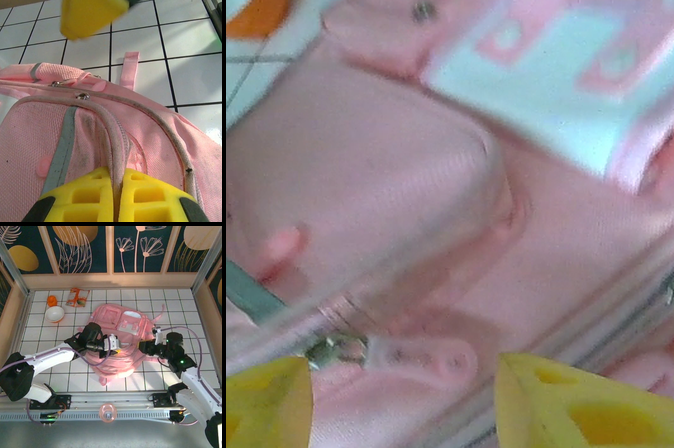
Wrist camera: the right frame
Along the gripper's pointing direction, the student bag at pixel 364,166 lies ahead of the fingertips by 0.108 m.
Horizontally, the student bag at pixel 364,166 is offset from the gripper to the left.
